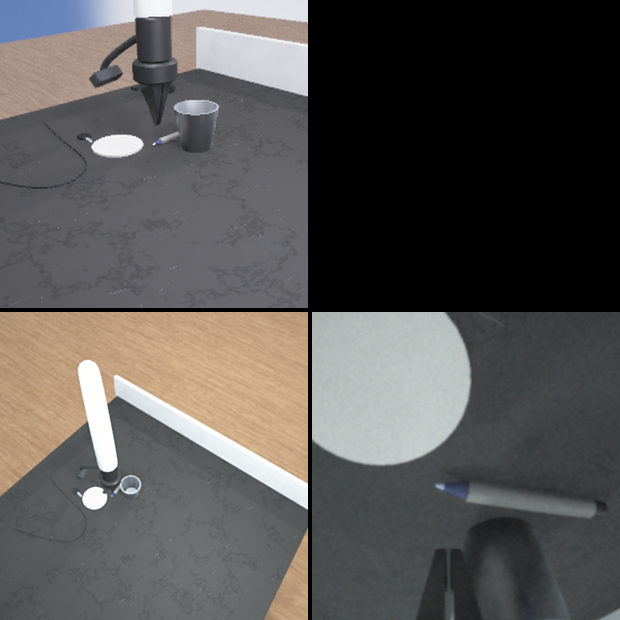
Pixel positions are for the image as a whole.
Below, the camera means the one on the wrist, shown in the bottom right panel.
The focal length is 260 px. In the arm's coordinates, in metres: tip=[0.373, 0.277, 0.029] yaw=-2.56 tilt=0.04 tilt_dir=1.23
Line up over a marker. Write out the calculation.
Marker: pixel (525, 499)
Where the gripper would land: (450, 485)
Gap right in the image ≈ 0.045 m
Gap up in the image ≈ 0.000 m
Image right, in the arm's axes = (cos(yaw), sin(yaw)) = (cos(-2.56), sin(-2.56)) = (-0.836, -0.549)
Image up, in the arm's axes = (-sin(yaw), cos(yaw)) = (0.549, -0.836)
Move = gap right × image right + gap up × image up = 0.045 × (-0.836, -0.549) + 0.000 × (0.549, -0.836) = (-0.038, -0.025) m
Goal = tip + move = (0.373, 0.277) + (-0.038, -0.025) = (0.335, 0.252) m
Length of the move = √((-0.038)² + (-0.025)²) = 0.045 m
Already lined up (within 0.02 m)? 0.045 ≥ 0.02, so no
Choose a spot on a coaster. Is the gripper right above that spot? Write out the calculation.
Coaster: pixel (373, 371)
Where the gripper would land: (450, 485)
Gap right in the image ≈ -0.035 m
Gap up in the image ≈ 0.076 m
Image right, in the arm's axes = (cos(yaw), sin(yaw)) = (cos(-2.56), sin(-2.56)) = (-0.836, -0.549)
Image up, in the arm's axes = (-sin(yaw), cos(yaw)) = (0.549, -0.836)
Move = gap right × image right + gap up × image up = -0.035 × (-0.836, -0.549) + 0.076 × (0.549, -0.836) = (0.071, -0.044) m
Goal = tip + move = (0.373, 0.277) + (0.071, -0.044) = (0.444, 0.233) m
Length of the move = √(0.071² + (-0.044)²) = 0.084 m
Lined up (within 0.02 m)? 0.084 ≥ 0.02, so no
